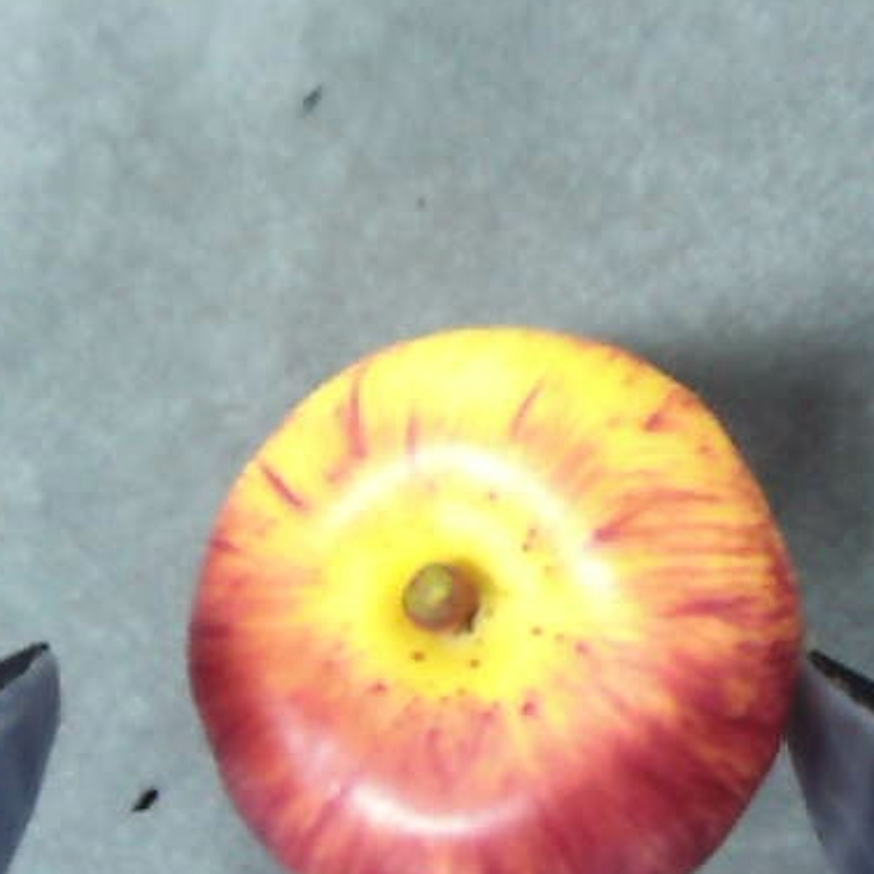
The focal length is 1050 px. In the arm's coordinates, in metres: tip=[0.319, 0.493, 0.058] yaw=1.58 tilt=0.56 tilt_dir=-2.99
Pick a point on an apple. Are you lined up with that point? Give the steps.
Apple: pixel (492, 632)
Spot straight below the gripper: (432, 672)
Offset right in the picture ~ 0.009 m
Offset up in the picture ~ 0.005 m
Picture right, in the arm's axes = (cos(yaw), sin(yaw)) = (cos(1.58), sin(1.58)) = (-0.009, 1.000)
Picture up, in the arm's axes = (-sin(yaw), cos(yaw)) = (-1.000, -0.009)
Move = offset right * picture right + offset up * picture up = 0.009 * (-0.009, 1.000) + 0.005 * (-1.000, -0.009) = (-0.005, 0.009) m
Target = tip + move = (0.319, 0.493) + (-0.005, 0.009) = (0.314, 0.502) m
Length of the move = sqrt((-0.005)**2 + 0.009**2) = 0.010 m
Lined up (within 0.02 m)? 0.010 < 0.02, so yes
